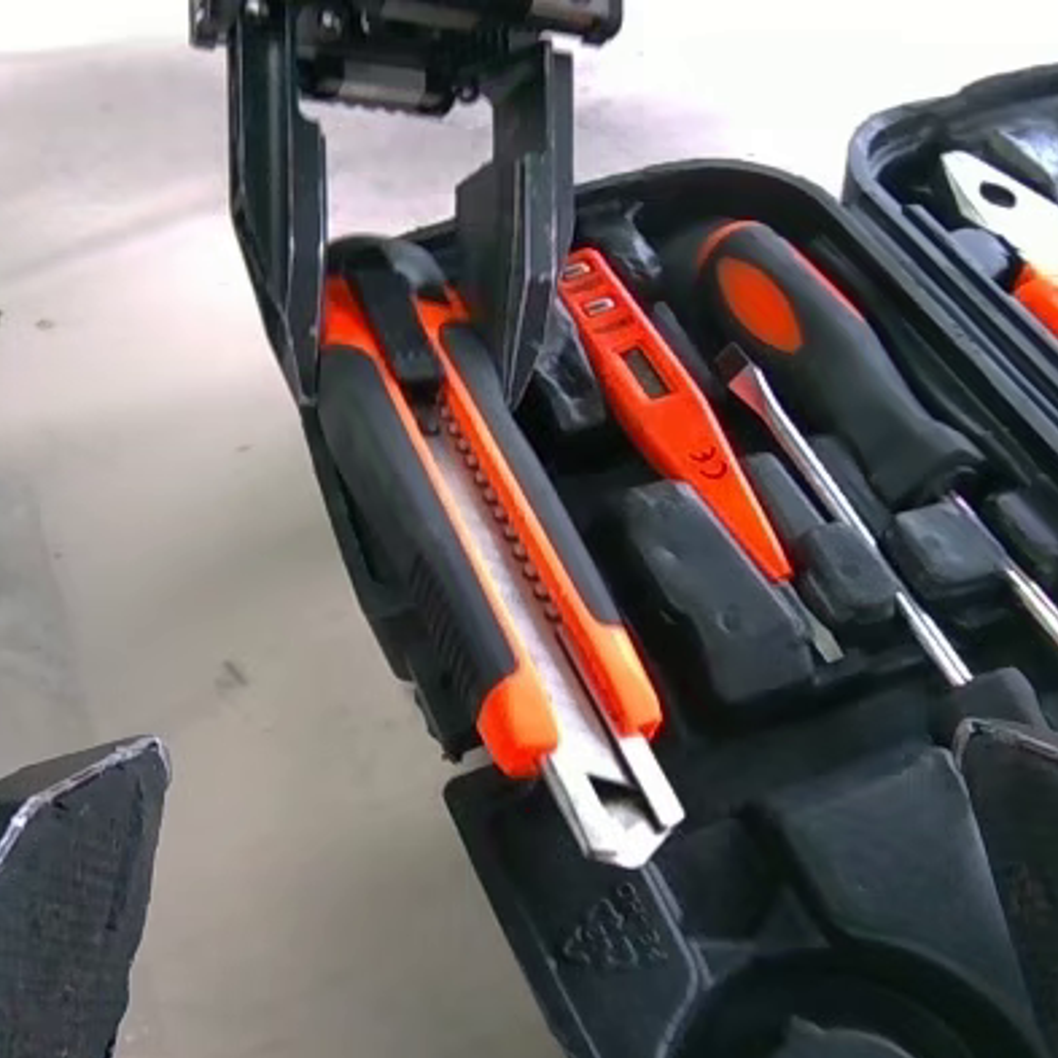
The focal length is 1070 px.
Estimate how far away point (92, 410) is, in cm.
26.3
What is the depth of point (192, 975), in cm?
18.5
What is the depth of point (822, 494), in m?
0.213
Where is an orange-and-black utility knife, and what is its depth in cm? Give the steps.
Location: (426, 442)
Opposite edges: (412, 598), (569, 520)
Size in pixels = sqrt((569 - 412)^2 + (598 - 520)^2) = 175 px
True size ≈ 3.0 cm
Distance from the camera = focal length * true size / size in pixels = 1070 * 3.0 / 175 = 18.3 cm
